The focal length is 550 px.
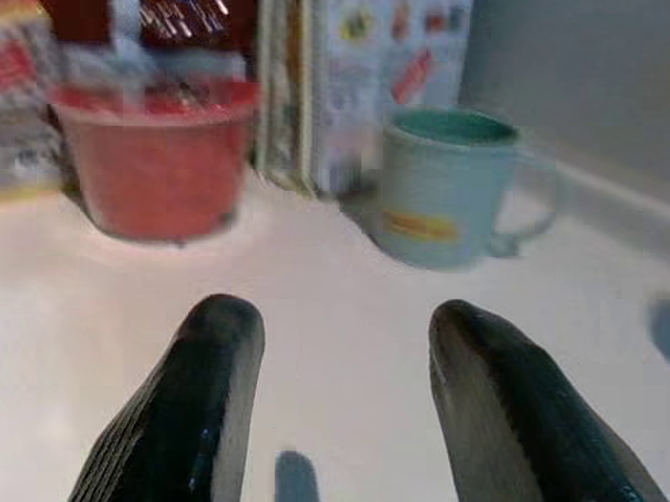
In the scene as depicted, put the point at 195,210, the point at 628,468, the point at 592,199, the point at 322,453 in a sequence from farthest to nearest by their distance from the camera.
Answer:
1. the point at 592,199
2. the point at 195,210
3. the point at 322,453
4. the point at 628,468

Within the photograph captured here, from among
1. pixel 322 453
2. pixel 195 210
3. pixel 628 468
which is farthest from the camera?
pixel 195 210

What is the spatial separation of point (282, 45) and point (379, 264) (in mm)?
172

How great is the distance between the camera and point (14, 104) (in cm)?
35.9

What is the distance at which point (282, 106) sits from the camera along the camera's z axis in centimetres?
41.5

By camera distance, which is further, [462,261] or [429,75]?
[429,75]

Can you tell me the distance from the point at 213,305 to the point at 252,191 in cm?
34.5

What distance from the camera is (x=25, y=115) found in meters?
0.36

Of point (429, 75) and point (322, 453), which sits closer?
point (322, 453)

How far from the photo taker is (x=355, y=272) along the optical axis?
1.116 ft

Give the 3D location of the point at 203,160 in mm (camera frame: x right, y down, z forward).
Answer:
(-79, -55, 332)

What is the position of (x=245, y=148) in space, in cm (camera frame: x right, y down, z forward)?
(-5.9, -6.7, 36.3)

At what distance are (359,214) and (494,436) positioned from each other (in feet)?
1.13

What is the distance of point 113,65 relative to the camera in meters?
0.39

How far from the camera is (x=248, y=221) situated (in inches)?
15.29

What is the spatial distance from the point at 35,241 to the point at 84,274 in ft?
0.18

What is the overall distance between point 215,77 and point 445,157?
7.55 inches

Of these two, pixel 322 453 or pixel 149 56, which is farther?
pixel 149 56

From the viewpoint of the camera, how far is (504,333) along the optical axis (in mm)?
84

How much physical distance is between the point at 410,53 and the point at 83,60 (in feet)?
0.76

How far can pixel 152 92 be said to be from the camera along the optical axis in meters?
0.38

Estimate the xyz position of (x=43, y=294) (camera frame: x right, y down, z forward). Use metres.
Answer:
(-0.161, 0.024, 0.295)

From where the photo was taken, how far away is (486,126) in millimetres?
364
